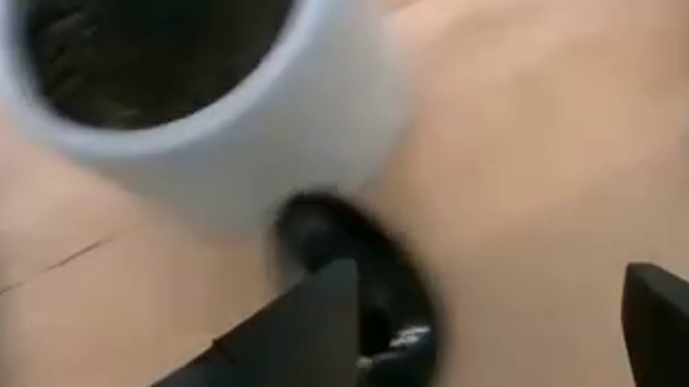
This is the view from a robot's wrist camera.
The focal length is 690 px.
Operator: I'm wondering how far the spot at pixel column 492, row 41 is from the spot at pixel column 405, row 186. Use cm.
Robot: 5.9
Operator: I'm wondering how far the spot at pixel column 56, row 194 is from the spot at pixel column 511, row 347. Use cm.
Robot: 17.2
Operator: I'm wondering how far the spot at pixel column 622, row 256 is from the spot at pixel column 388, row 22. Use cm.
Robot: 11.7
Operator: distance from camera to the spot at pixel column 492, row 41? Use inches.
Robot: 9.1
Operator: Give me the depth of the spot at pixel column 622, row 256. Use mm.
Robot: 195
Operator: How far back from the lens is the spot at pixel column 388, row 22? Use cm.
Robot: 24.8
